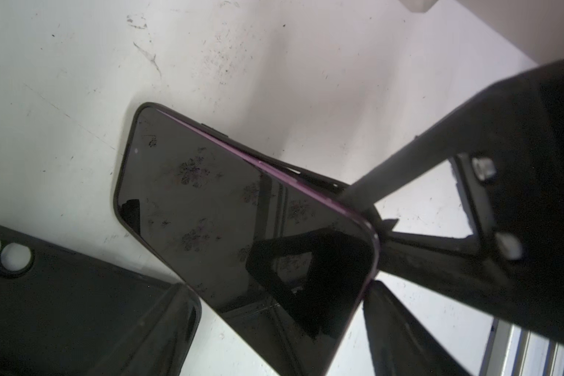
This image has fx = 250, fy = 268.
Seen from the camera, the empty black case at (45, 304) lies at a depth of 14.8 cm.
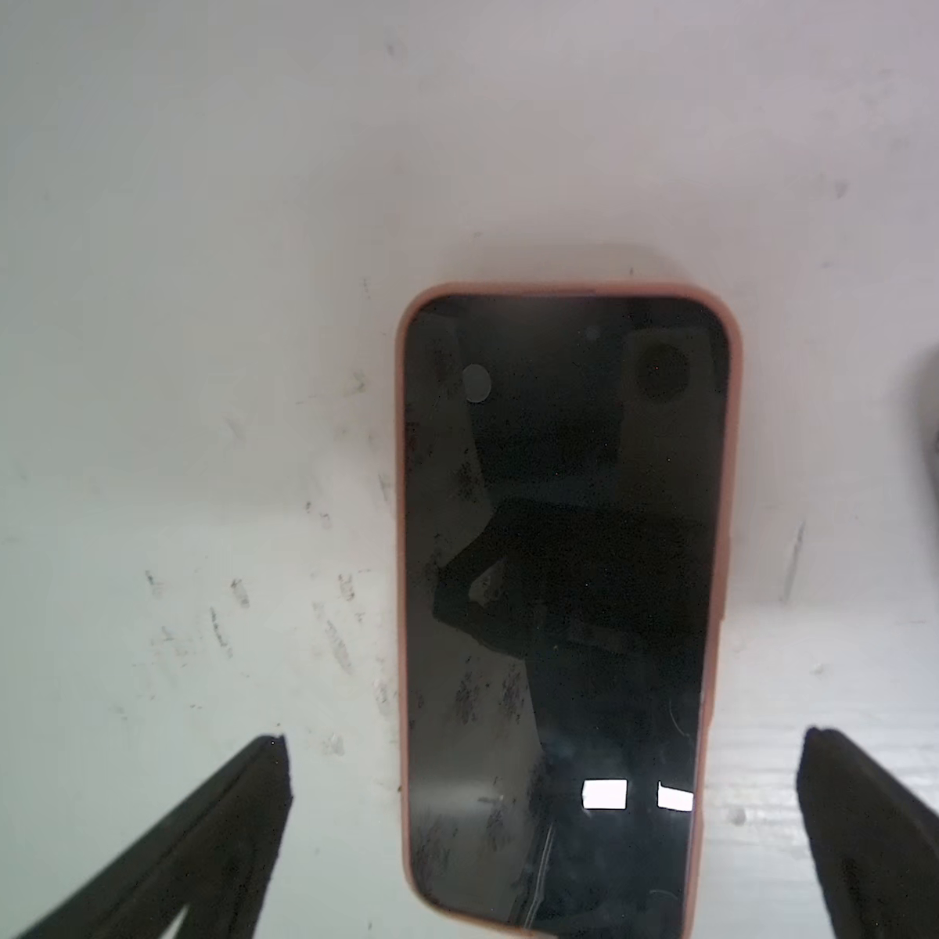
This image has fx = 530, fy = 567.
Seen from the camera, the phone at (556, 528) lies at a depth of 11.7 cm.
